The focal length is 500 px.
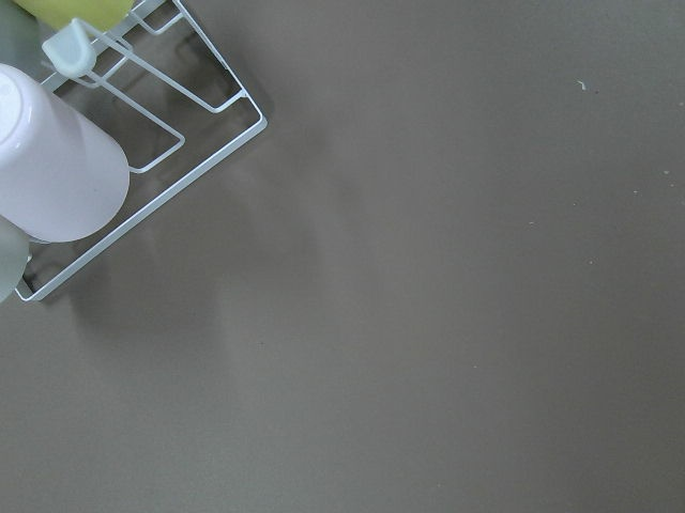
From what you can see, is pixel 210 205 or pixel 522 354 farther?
pixel 210 205

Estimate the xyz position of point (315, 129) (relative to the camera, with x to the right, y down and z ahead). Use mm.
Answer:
(-21, -97, 372)

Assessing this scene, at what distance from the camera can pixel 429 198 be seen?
363mm

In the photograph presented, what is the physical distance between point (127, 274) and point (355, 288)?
0.174 m

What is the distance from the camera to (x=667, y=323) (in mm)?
345

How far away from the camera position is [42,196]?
25.0cm

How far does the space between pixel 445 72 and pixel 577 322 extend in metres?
0.203

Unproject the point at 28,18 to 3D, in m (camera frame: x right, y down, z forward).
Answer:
(-0.182, -0.140, 0.287)

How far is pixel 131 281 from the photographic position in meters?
0.379

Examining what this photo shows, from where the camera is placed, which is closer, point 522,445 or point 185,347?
point 522,445

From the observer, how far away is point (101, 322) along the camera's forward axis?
0.380 metres

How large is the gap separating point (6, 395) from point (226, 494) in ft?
0.615

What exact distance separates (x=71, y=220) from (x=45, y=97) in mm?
70

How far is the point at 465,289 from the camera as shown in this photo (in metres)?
0.358

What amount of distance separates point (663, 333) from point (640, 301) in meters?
0.027

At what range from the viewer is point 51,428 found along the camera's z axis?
37.9 centimetres

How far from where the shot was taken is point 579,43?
0.358 m

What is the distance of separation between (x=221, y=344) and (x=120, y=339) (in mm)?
78

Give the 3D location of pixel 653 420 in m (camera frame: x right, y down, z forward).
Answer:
(0.215, 0.112, 0.343)

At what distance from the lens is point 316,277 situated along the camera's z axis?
367mm
